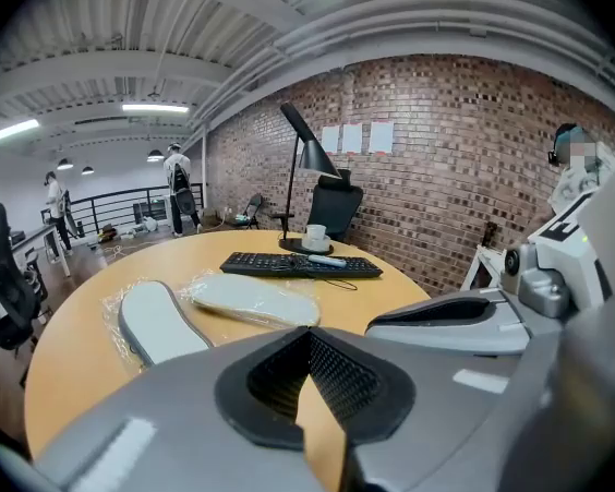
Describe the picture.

A wide-angle view of an office with a round table holding a black keyboard, a lamp and plastic-wrapped items, with a brick wall and people in the background.

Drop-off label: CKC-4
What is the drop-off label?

CKC-4

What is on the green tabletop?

The tabletop is actually a yellowish wood color, and it holds a keyboard, a lamp, a cup and some wrapped items.

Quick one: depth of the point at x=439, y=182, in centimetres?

About 108.4 cm.

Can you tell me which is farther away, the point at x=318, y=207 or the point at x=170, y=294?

The point at x=318, y=207.

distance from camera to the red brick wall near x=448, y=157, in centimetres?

About 98.5 cm.

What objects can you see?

Table, keyboard, desk lamp, white cup, plastic-wrapped items, office chairs, papers, railing, people

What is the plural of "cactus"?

Cacti or cactuses

